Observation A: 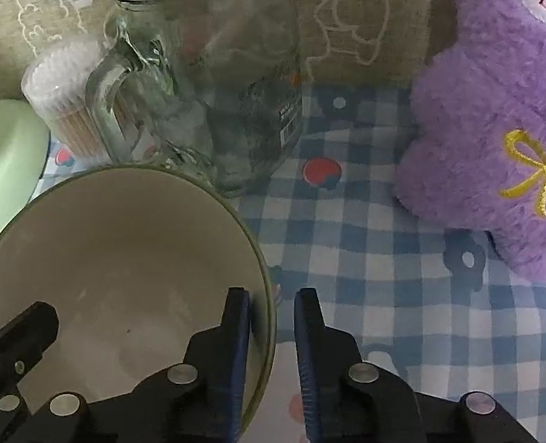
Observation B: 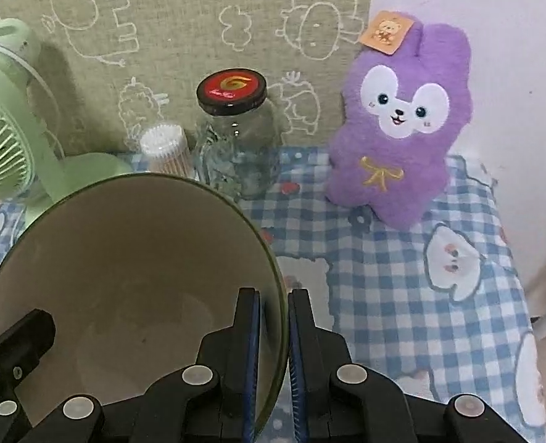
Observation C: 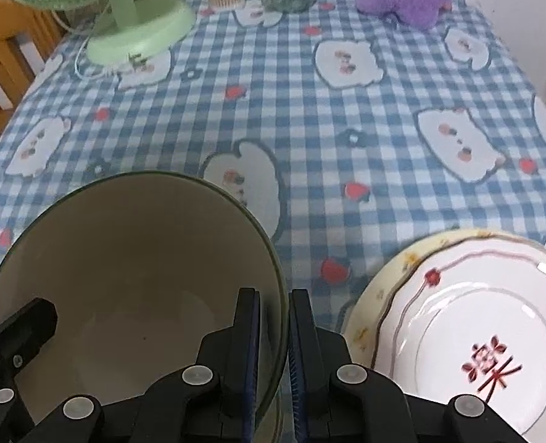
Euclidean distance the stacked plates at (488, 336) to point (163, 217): 22.3 centimetres.
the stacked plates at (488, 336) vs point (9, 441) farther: The stacked plates at (488, 336).
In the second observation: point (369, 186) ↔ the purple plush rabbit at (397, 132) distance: 6.5 centimetres.
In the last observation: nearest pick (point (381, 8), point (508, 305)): Point (508, 305).
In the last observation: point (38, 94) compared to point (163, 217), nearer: Point (163, 217).
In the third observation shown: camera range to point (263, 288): 12.1 centimetres.
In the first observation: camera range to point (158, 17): 11.6 centimetres.
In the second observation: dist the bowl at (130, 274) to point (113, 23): 34.3 centimetres.
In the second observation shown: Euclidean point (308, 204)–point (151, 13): 28.5 centimetres.
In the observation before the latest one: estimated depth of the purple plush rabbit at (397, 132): 34.6 centimetres.
